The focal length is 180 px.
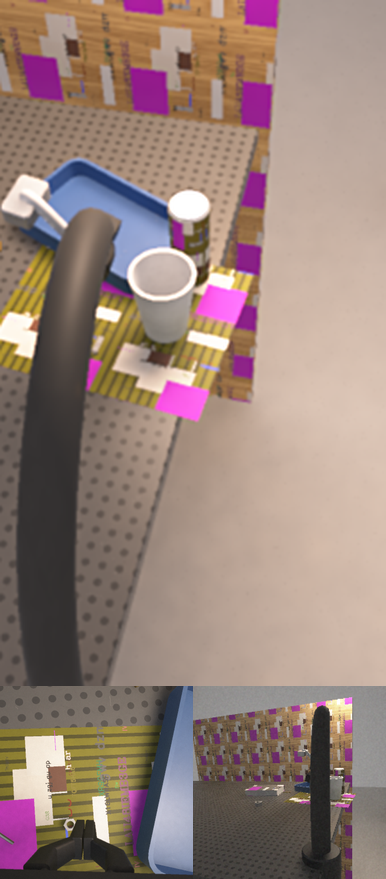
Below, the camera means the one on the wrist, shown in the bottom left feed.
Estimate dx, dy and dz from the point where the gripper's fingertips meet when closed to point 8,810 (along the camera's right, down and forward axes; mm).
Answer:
(-87, -9, 42)

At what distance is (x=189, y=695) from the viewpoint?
9.48 inches

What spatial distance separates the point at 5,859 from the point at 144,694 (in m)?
0.26

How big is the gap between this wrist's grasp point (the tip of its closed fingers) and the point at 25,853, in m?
0.09

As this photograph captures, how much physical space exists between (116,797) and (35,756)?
0.11 m

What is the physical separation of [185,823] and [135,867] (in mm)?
81

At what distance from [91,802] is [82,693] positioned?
0.13m

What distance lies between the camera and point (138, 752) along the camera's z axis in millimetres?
227

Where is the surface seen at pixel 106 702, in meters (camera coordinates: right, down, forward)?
(0.012, -0.099, 0.225)

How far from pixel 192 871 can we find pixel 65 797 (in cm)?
17.9

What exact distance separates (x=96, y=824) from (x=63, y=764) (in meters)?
0.08

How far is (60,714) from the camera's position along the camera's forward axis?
21.4 centimetres

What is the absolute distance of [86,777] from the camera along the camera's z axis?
0.21 meters

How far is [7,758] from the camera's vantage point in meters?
0.20

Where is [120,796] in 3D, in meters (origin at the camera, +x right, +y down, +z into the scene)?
(0.029, 0.017, 0.219)

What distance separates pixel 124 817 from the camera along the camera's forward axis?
0.22 m

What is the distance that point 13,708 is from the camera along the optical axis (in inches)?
8.09

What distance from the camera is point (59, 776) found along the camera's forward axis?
20.8cm

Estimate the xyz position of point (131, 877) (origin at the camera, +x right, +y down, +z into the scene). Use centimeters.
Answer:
(1.7, 4.6, 8.8)

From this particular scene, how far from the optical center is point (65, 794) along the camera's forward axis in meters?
0.21
